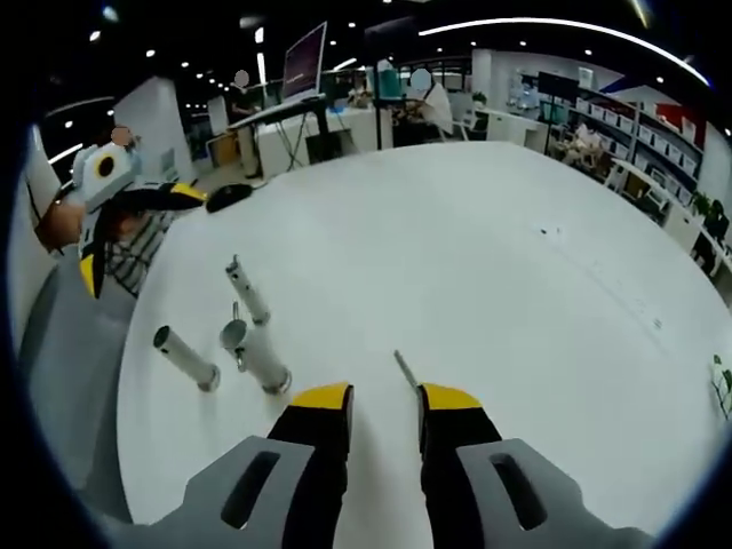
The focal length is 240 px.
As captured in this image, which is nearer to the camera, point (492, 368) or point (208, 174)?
point (492, 368)

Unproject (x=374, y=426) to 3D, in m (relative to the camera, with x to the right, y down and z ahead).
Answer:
(-0.002, 0.094, 0.136)

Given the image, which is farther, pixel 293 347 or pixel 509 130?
pixel 509 130

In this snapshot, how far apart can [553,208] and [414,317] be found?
35.7 centimetres

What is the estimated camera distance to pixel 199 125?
3289 millimetres

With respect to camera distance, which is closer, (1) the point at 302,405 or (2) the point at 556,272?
(1) the point at 302,405

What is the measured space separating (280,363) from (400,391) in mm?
94

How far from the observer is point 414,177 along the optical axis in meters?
0.431

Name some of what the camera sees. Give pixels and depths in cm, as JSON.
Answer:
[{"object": "cotter pin", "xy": [405, 371], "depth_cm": 16.4}]

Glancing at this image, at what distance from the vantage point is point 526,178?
0.445 meters

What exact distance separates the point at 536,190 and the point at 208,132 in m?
5.814

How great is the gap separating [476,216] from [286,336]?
0.285m

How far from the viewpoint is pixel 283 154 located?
68.43 inches

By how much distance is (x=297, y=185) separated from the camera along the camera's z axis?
1.468ft

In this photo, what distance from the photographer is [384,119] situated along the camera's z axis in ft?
5.698

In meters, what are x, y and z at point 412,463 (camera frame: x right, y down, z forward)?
(0.021, 0.112, 0.115)

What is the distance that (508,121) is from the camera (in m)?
2.364

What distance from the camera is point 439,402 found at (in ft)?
0.283
